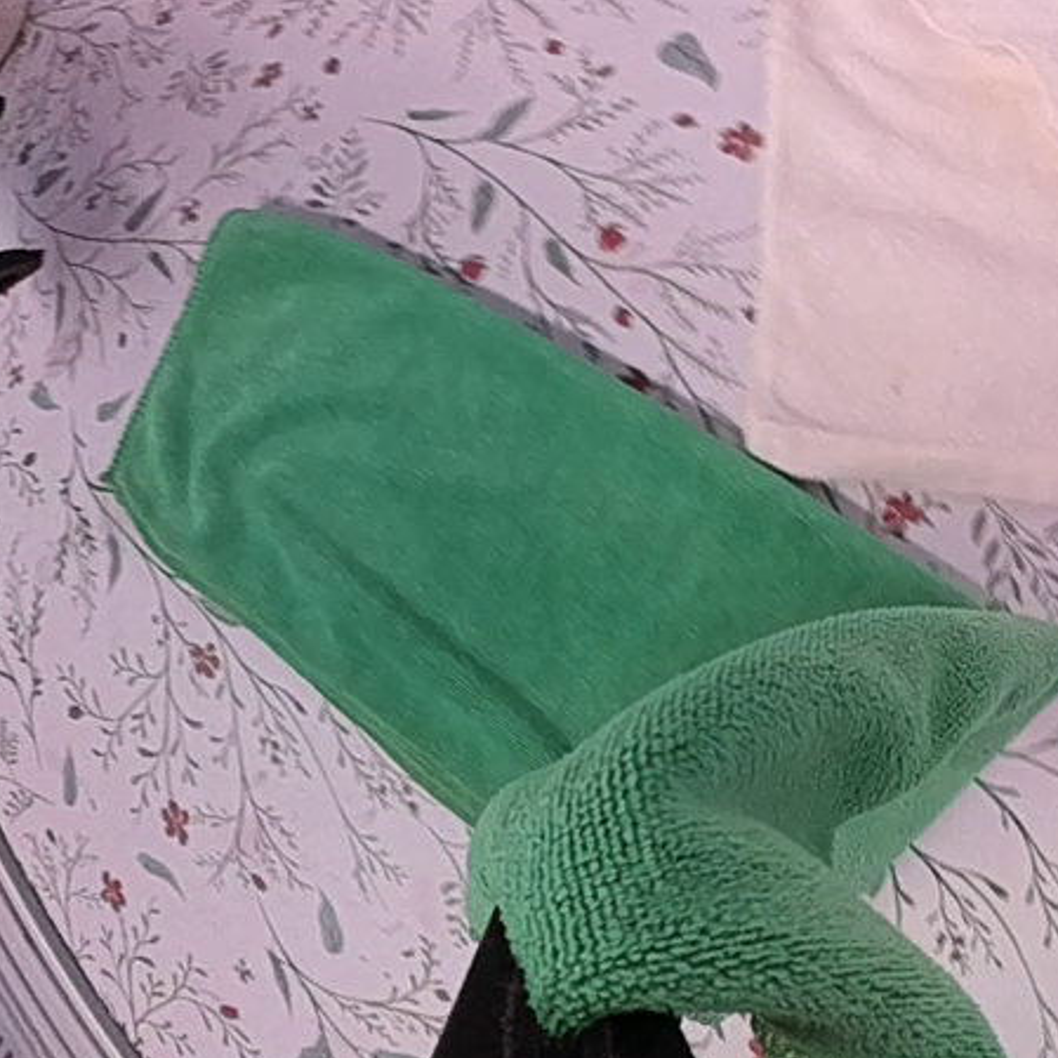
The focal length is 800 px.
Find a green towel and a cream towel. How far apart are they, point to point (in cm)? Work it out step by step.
Green towel: pixel (477, 538), depth ≈ 26.5 cm
Cream towel: pixel (1030, 291), depth ≈ 22.5 cm
Gap in the image plane ≈ 20.0 cm
Depth gap = 26.5 - 22.5 = 4.0 cm
Straight-line distance = sqrt(gap in the image plane^2 + depth gap^2) = sqrt(20.0^2 + 4.0^2) = 20.4 cm
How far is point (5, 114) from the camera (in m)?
0.421
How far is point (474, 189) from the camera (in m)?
0.291
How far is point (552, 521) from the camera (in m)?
0.257
